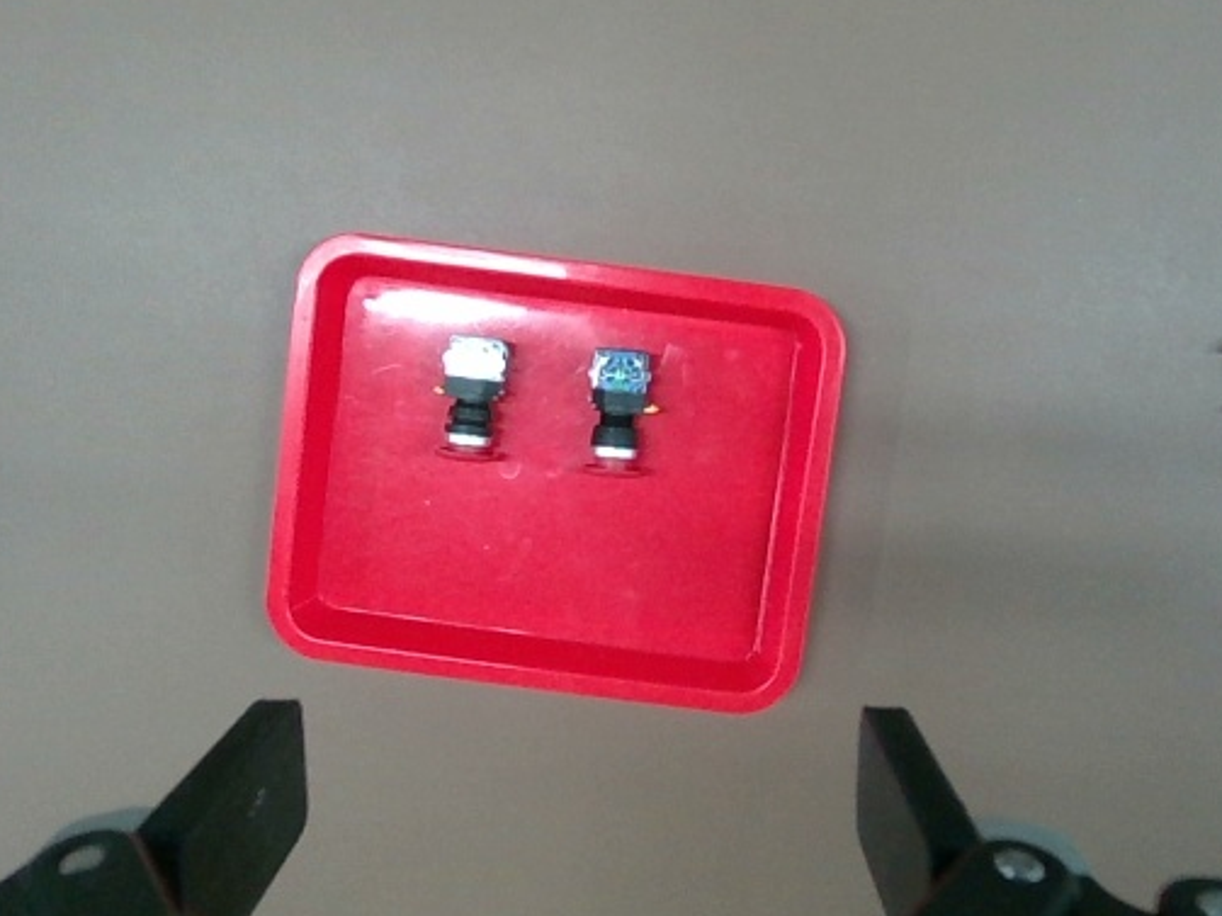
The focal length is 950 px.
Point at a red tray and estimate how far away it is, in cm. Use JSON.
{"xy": [540, 567], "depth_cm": 60.9}
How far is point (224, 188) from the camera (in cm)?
59.0
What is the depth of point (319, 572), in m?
0.608
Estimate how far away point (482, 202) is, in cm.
59.1
